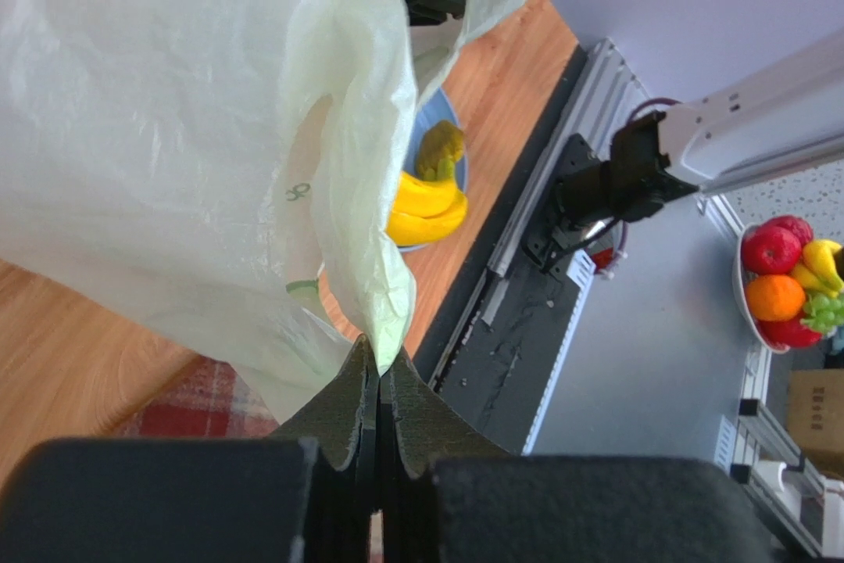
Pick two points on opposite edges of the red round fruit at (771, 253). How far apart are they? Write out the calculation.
True size ≈ 7.5 cm
Edge pixels: (771, 226), (771, 274)
Size in pixels = 274 - 226 = 48 px
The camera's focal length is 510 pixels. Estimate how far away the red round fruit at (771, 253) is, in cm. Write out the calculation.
Distance = focal length * true size / size in pixels = 510 * 7.5 / 48 = 79.7 cm
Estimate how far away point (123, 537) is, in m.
0.030
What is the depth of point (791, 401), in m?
2.812
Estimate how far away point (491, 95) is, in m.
0.569
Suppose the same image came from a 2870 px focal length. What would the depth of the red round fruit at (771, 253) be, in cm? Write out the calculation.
Distance = focal length * true size / size in pixels = 2870 * 7.5 / 48 = 448.4 cm
